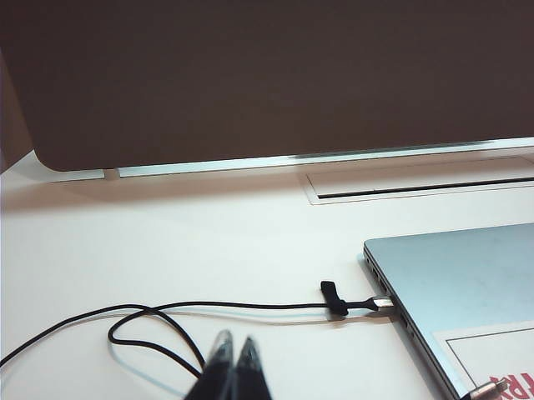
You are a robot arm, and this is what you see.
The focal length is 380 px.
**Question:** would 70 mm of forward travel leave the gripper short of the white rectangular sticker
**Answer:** yes

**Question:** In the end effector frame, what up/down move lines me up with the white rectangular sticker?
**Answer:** I'd say 140 mm down.

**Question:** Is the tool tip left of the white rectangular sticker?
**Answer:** yes

